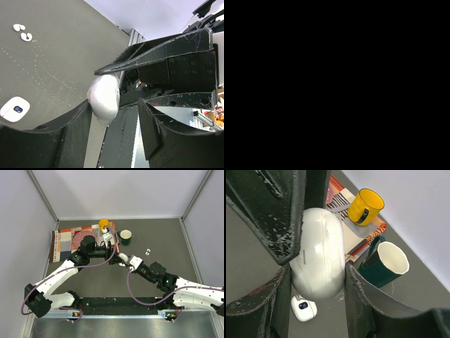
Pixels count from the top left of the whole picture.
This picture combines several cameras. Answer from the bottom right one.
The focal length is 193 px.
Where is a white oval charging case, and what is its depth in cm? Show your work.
Pixel: (319, 253)
Edges: (314, 208), (319, 299)
Span in pixels = √((319 − 314)² + (299 − 208)²) = 91 px
Physical span ≈ 6.4 cm
Depth = focal length × physical span ÷ span in pixels = 193 × 6.4 ÷ 91 = 13.6 cm
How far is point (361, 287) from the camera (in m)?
0.099
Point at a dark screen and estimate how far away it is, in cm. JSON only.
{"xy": [303, 307], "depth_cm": 37.0}
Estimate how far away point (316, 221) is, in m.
0.131
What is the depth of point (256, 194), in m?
0.100
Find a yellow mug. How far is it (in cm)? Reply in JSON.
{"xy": [365, 206], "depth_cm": 55.2}
